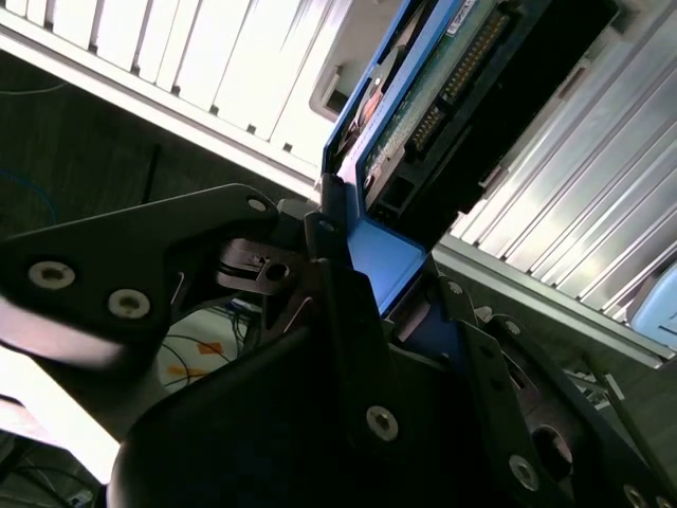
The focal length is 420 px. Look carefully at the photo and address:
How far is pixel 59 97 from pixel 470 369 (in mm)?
1495

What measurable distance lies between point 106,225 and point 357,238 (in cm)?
6.9

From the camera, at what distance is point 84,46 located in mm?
383

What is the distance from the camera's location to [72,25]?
37.5 centimetres

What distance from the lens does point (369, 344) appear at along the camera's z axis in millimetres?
80

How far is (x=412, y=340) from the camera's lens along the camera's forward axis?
0.396 ft

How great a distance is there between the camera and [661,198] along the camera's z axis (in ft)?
1.457

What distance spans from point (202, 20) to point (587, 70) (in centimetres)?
33.8

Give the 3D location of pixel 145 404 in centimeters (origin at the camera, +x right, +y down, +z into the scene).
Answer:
(-3.2, 2.5, 6.9)

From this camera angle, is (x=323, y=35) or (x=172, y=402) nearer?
(x=172, y=402)

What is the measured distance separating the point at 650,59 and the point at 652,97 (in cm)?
3.6

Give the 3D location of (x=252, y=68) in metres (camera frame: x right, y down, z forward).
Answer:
(-0.080, -0.172, 0.390)

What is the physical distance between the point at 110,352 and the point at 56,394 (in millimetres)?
11

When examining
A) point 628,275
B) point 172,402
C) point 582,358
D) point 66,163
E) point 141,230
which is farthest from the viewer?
point 582,358

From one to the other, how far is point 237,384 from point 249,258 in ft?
0.145

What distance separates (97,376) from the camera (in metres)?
0.068

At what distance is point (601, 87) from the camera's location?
38.9 cm

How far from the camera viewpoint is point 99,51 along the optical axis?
0.385 metres

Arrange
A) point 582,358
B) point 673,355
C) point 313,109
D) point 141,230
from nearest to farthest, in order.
1. point 141,230
2. point 313,109
3. point 673,355
4. point 582,358

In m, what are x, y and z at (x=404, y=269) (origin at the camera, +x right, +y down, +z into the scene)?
(0.021, 0.005, 0.132)

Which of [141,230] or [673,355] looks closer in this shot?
[141,230]

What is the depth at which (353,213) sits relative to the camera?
0.131 meters

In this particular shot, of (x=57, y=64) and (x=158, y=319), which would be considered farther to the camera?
(x=57, y=64)
